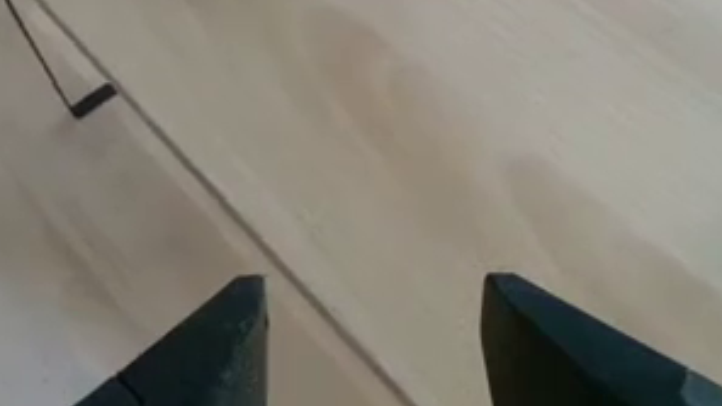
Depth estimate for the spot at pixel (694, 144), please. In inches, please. 9.4 inches
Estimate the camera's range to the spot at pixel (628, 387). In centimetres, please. 7.3 centimetres
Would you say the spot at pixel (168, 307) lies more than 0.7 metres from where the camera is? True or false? false
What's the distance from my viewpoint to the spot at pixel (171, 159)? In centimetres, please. 43.2 centimetres
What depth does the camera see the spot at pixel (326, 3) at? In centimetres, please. 28.0 centimetres
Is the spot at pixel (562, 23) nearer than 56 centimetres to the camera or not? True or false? true
